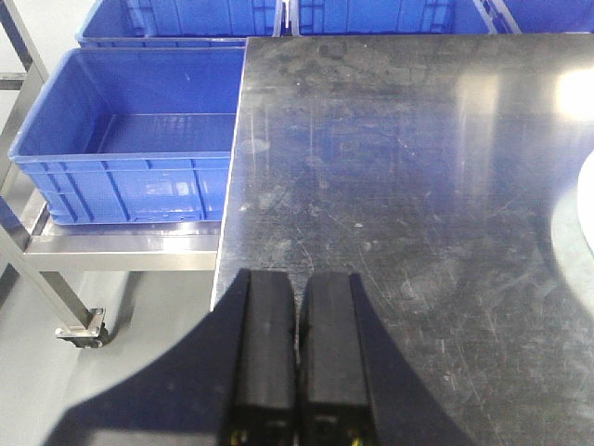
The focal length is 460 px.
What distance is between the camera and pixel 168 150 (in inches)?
38.26

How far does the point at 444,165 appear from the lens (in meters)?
0.360

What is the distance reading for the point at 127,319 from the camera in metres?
1.166

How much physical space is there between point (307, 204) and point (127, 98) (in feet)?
2.660

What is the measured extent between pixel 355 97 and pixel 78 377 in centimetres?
97.7

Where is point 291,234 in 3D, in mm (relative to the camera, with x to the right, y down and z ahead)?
(3, 23, 317)

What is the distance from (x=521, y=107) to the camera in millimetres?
407

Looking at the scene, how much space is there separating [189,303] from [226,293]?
113.9 centimetres

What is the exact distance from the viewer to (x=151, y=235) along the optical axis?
2.685 feet

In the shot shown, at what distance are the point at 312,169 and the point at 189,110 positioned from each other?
74.9 centimetres

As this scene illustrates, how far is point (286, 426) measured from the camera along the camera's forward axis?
0.079 meters

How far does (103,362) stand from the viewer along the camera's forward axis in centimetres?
108.8

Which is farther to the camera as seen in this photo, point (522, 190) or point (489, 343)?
point (522, 190)

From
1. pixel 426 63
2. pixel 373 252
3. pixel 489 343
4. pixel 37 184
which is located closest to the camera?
pixel 489 343

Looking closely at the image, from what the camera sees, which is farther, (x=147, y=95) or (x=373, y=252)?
(x=147, y=95)

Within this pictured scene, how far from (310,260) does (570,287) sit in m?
0.160

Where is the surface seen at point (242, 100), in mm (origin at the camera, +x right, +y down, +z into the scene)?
(-40, -91, 420)

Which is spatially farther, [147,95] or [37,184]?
[147,95]

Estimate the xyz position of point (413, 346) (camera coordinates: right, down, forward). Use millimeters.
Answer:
(71, 82, 262)

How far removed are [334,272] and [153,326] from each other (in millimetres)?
1131

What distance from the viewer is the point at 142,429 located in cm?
6.1

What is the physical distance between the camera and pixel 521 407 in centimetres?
23.9

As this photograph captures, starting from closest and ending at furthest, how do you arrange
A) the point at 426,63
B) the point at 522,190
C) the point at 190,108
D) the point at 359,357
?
the point at 359,357, the point at 522,190, the point at 426,63, the point at 190,108
